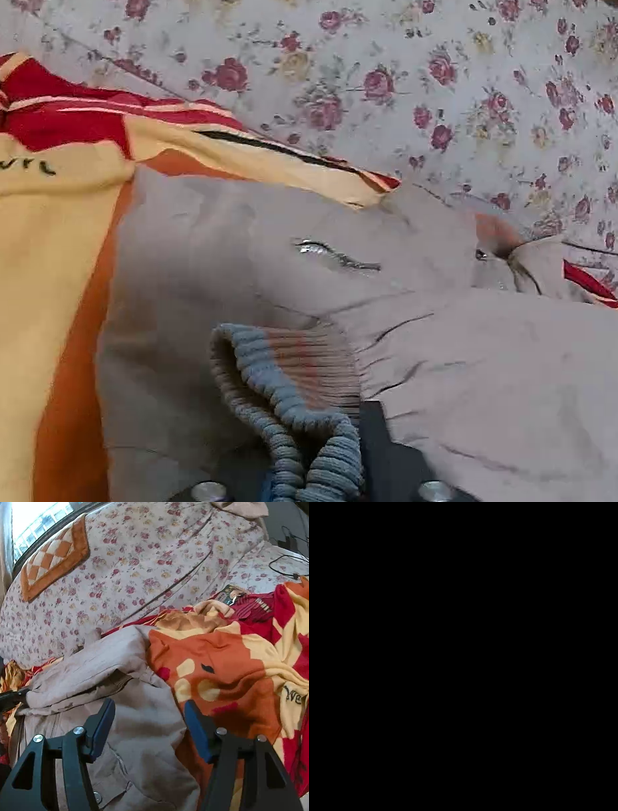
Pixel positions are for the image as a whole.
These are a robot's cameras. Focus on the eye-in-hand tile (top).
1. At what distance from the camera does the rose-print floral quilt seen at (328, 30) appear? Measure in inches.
11.1
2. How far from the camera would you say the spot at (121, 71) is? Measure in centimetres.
26.6
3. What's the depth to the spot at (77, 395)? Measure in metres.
0.123
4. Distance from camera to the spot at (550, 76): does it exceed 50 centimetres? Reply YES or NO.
NO
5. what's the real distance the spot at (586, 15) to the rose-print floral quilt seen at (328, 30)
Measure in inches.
11.7
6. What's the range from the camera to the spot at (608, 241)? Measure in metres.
0.394
